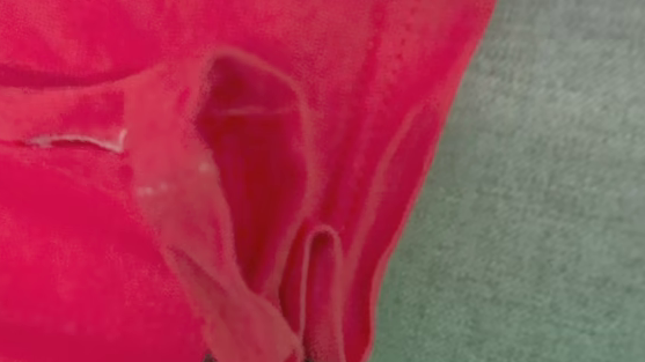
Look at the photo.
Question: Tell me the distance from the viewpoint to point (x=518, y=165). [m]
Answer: Estimated at 0.10 m.

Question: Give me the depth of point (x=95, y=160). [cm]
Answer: Maybe 11 cm.

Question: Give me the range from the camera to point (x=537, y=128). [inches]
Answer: Approximately 4 in.

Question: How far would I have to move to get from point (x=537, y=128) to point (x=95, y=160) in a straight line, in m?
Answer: Around 0.08 m.

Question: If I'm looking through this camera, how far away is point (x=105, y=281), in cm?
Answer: About 11 cm from the camera.

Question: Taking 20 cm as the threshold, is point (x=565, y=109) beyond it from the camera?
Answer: no

